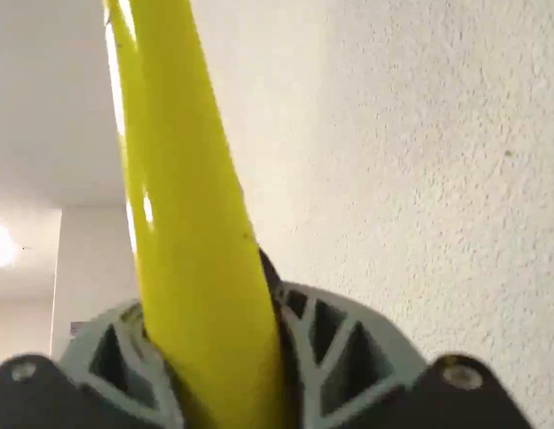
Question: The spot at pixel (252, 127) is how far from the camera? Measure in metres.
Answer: 0.771 metres.

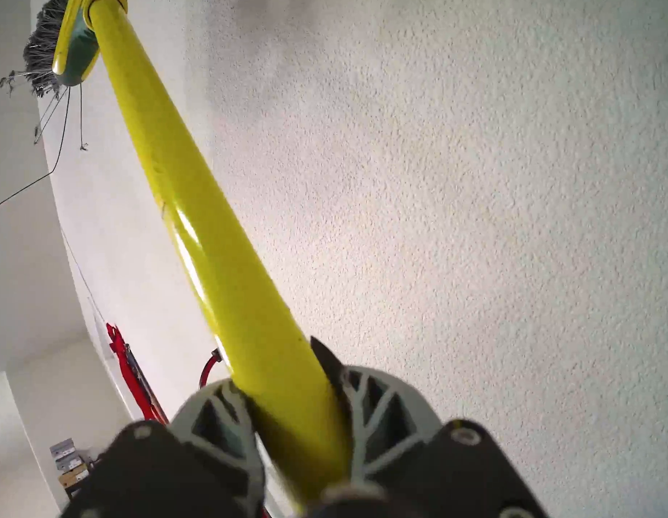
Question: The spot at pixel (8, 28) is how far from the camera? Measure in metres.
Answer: 1.279 metres.

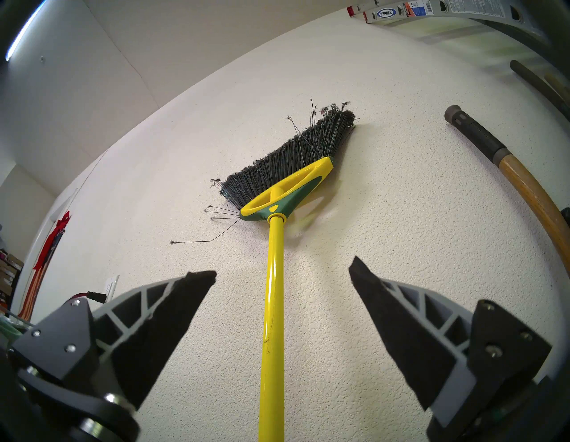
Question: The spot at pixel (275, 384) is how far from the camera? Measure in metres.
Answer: 0.180 metres.

